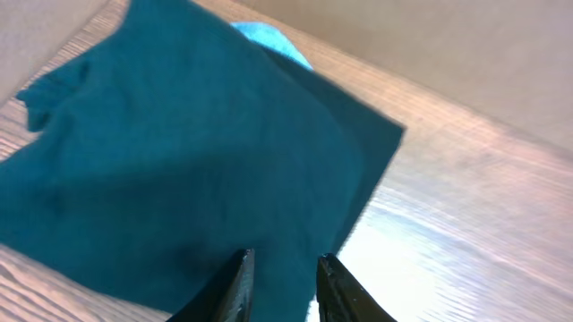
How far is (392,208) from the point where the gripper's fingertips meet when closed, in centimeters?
24.1

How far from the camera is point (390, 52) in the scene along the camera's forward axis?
0.345 meters

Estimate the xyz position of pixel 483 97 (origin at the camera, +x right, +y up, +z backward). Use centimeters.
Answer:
(23.1, 7.5, -34.0)

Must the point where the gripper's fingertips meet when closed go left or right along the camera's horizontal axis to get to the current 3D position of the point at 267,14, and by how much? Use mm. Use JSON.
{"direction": "left", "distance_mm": 26}

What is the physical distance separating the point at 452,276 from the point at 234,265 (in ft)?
0.951

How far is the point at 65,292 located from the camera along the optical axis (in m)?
0.254

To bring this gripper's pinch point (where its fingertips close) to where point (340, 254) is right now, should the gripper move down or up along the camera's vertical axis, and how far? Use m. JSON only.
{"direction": "down", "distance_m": 0.058}

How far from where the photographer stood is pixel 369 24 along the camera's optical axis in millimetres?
327

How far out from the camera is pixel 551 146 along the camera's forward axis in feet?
1.159

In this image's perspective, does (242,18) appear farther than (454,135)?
Yes

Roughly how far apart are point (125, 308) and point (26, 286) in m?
0.088

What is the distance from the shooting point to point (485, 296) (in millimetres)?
286

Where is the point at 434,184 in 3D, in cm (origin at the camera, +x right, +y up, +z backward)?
(16.3, -2.5, -32.2)

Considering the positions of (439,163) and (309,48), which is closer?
(439,163)

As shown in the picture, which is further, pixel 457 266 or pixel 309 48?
pixel 309 48

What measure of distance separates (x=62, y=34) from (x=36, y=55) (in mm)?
36

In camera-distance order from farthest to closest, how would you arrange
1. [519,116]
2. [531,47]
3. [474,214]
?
[519,116] → [474,214] → [531,47]

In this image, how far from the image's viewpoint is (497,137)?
0.351 m

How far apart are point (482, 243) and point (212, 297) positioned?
0.333 metres

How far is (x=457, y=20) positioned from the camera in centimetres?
28.1

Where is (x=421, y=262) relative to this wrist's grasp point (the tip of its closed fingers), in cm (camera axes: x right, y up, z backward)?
(13.6, -6.8, -19.6)

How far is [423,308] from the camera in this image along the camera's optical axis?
27.7 centimetres

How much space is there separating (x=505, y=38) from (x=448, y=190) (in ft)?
0.523

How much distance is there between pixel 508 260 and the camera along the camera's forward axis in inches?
11.83

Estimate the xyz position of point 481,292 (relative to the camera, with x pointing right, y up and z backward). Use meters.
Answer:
(0.193, -0.130, -0.287)

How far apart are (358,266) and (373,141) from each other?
12.5cm

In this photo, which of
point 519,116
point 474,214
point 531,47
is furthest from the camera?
point 519,116
